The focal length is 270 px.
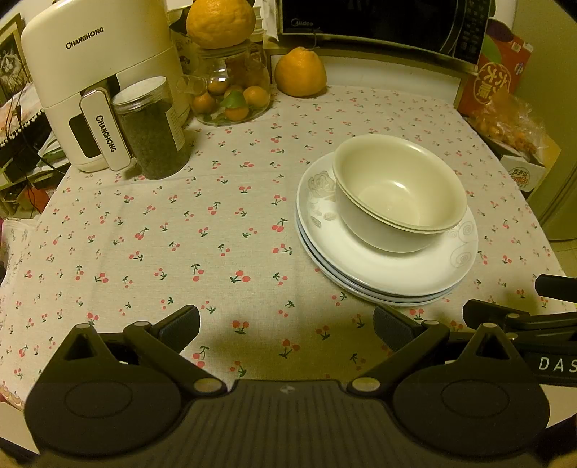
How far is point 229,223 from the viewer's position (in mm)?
273

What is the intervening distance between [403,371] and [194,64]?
0.546 m

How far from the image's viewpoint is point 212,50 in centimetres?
29.8

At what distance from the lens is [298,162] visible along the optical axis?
32.9 centimetres

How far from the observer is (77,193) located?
1.037ft

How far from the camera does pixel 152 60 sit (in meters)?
0.264

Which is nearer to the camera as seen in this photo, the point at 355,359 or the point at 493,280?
the point at 355,359

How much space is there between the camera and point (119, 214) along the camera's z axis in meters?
0.285

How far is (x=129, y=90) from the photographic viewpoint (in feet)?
0.803

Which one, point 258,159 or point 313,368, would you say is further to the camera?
point 258,159

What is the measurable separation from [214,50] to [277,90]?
7.43 inches

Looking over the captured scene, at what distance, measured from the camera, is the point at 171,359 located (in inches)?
2.77

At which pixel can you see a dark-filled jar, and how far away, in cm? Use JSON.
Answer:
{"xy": [151, 130], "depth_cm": 26.4}

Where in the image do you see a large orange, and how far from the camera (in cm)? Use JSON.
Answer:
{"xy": [299, 72], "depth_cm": 40.0}

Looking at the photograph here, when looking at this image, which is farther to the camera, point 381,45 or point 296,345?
point 381,45

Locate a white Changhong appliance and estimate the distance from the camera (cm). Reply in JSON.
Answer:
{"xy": [97, 83], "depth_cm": 23.0}

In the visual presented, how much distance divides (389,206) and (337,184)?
6.8cm

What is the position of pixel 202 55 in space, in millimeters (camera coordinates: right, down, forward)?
(-123, -279, 307)

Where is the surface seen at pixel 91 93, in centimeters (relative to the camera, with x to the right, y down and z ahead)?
(-21.9, -17.0, 20.4)

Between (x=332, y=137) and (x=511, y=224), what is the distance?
11.55 inches
